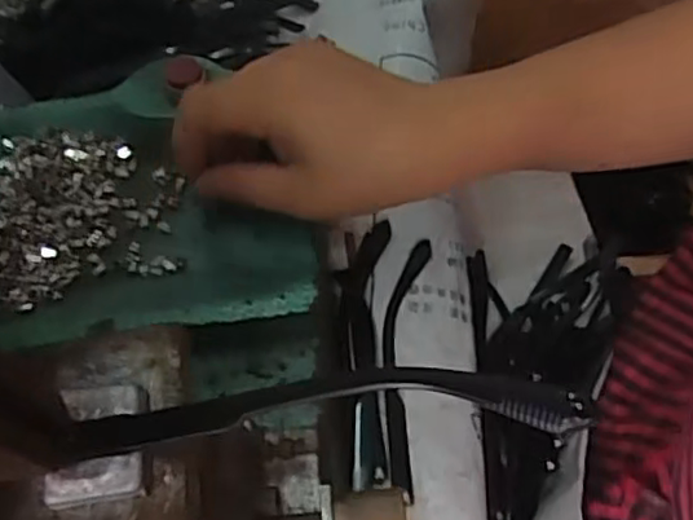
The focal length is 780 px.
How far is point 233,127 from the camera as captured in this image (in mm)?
363

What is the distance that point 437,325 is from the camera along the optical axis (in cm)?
45.5

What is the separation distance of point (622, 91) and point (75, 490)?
309 mm

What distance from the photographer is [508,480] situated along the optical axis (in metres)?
0.518

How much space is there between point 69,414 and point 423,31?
0.442 metres

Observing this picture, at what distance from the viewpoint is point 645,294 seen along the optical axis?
567mm

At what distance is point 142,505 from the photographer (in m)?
0.216

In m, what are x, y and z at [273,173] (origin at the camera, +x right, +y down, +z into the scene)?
(-0.035, -0.041, 0.371)

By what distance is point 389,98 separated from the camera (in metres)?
0.359

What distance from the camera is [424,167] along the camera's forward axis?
1.185 ft

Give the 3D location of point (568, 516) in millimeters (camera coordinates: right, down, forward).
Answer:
(132, 153, 470)

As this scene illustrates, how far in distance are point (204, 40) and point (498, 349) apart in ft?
1.040

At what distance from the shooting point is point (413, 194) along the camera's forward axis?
14.57 inches

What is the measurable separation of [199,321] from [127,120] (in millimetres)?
158

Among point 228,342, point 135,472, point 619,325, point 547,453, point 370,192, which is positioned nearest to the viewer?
point 135,472

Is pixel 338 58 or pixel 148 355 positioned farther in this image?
pixel 338 58

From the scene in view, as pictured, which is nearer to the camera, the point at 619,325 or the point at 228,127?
the point at 228,127

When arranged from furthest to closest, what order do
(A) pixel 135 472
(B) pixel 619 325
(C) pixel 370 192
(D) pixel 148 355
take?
(B) pixel 619 325 > (C) pixel 370 192 > (D) pixel 148 355 > (A) pixel 135 472

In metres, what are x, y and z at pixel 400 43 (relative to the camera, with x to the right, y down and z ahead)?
(0.039, -0.159, 0.571)

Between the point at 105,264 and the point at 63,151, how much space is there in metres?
0.085

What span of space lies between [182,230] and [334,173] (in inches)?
4.52

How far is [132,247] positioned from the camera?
42.8 centimetres

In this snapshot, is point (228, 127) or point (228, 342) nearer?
point (228, 127)
